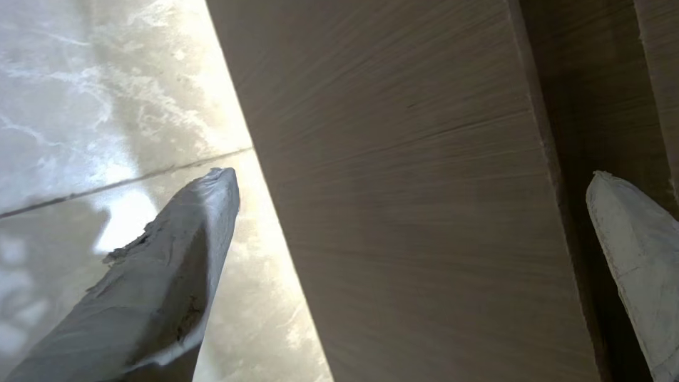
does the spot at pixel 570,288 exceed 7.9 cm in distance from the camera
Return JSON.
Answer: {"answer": true}
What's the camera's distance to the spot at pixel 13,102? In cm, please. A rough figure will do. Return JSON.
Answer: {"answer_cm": 46}
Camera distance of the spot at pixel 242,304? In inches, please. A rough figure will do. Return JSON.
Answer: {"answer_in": 21}
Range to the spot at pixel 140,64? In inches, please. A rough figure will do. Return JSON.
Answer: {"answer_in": 20}
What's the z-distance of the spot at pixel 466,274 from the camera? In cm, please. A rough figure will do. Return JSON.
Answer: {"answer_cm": 16}
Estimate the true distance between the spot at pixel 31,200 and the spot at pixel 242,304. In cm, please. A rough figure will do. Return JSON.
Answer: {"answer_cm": 22}
